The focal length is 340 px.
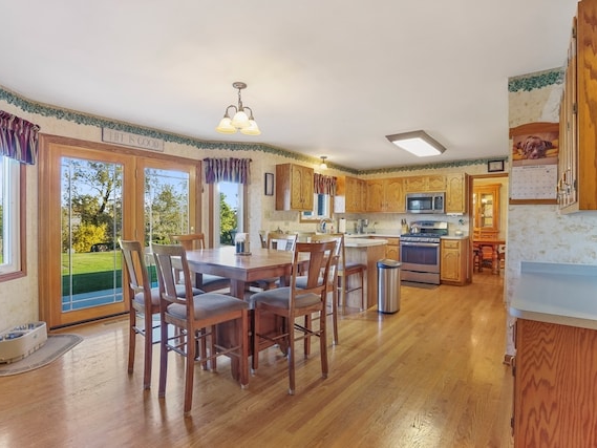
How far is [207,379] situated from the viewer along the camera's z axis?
8.14 feet

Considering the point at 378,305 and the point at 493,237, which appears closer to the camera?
the point at 378,305

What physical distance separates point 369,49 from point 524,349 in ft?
6.50

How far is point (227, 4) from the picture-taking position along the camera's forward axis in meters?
1.82

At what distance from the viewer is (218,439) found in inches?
71.1

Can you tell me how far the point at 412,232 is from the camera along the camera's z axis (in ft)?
22.2

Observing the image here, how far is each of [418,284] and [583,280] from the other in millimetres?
4023

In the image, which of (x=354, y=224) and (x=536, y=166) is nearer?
(x=536, y=166)

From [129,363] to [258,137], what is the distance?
3.25 m

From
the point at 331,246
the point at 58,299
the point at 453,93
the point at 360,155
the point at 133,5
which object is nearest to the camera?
the point at 133,5

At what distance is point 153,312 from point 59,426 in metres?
0.77

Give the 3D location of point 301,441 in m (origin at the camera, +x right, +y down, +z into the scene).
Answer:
(0.02, 1.15, 1.78)

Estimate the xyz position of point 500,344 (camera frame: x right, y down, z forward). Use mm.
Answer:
(1887, 1122, 3068)

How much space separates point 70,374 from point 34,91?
8.20ft

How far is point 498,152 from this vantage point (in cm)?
548

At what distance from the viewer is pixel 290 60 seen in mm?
2436

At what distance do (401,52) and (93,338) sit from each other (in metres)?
3.72

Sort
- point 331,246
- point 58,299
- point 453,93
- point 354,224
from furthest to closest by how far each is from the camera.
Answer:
point 354,224, point 58,299, point 453,93, point 331,246

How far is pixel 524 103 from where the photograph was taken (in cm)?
258

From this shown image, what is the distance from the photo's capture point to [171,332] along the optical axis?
11.4ft

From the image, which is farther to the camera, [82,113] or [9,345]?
[82,113]

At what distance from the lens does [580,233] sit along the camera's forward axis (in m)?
2.29

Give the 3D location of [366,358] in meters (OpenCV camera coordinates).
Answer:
(0.58, 1.14, 2.83)
